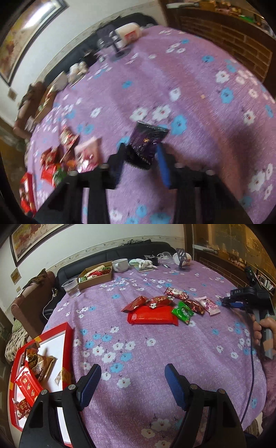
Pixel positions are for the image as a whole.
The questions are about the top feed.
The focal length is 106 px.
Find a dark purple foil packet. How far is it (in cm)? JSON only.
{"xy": [146, 143], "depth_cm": 12.6}
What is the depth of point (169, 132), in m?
0.13
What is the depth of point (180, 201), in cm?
4.4
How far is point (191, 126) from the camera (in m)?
0.12
